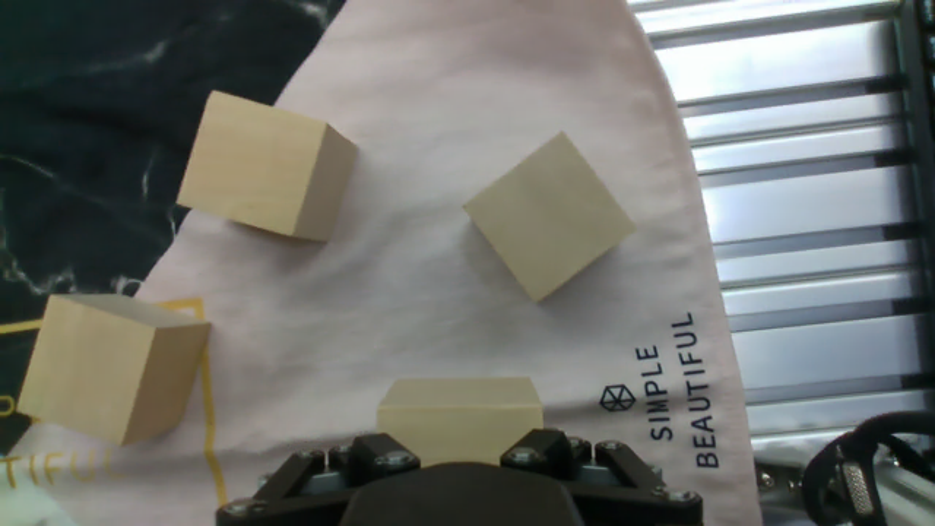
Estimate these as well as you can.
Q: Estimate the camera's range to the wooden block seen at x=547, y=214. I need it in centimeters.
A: 30.9
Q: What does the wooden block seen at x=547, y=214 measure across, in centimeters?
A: 5.8
